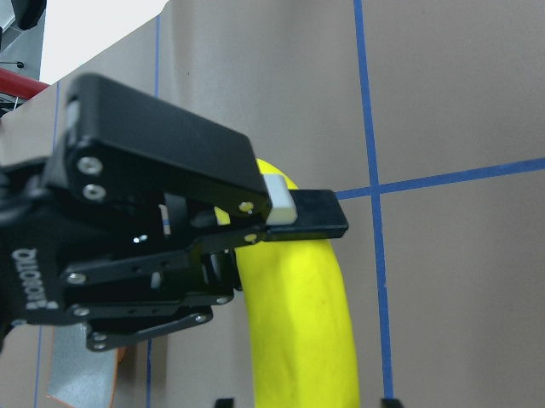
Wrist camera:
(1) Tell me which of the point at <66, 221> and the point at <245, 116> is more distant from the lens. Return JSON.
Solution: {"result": "point at <245, 116>"}
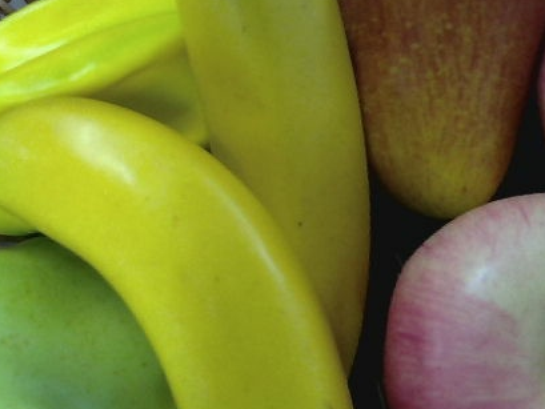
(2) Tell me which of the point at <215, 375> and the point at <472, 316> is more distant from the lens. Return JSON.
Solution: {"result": "point at <472, 316>"}
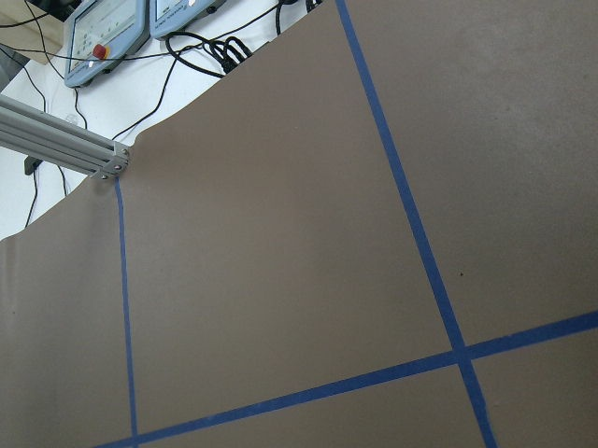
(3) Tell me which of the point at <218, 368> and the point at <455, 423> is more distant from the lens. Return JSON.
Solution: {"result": "point at <218, 368>"}
